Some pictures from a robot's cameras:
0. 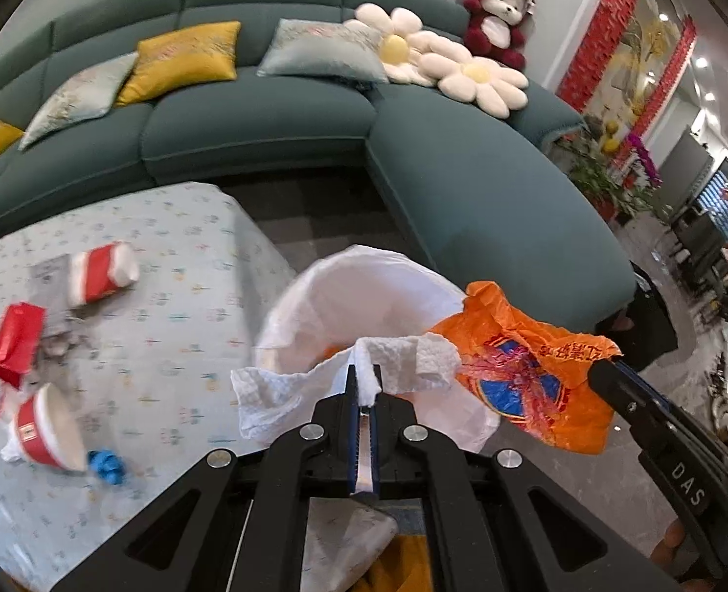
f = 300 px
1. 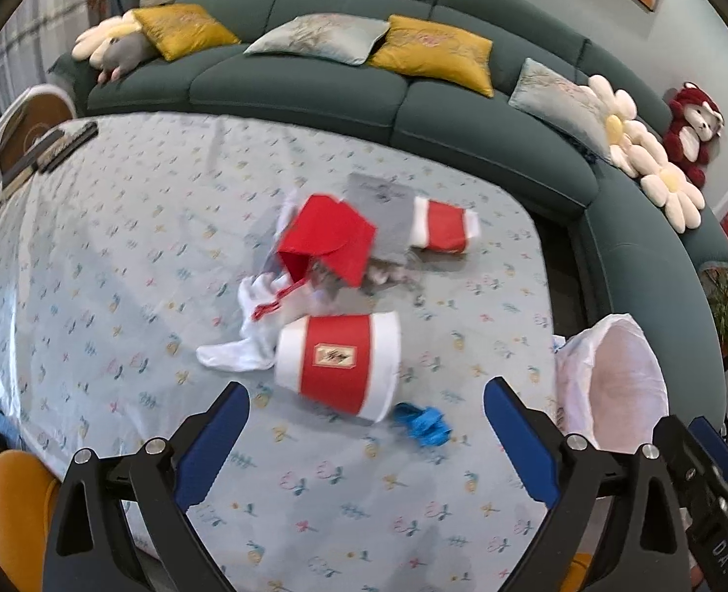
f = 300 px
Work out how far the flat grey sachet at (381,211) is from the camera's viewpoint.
29.8 cm
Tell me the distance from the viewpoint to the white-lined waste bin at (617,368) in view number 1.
35.9 cm
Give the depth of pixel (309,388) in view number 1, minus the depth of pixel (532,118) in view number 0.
-79.0 cm
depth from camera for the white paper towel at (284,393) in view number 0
14.4 cm
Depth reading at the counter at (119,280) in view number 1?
25.2 cm
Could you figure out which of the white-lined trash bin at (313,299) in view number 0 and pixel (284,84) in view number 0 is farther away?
pixel (284,84) in view number 0
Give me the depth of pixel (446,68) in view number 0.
98.1 cm
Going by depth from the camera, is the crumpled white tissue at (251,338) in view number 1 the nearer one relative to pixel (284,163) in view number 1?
yes
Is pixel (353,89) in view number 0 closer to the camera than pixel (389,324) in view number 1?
no
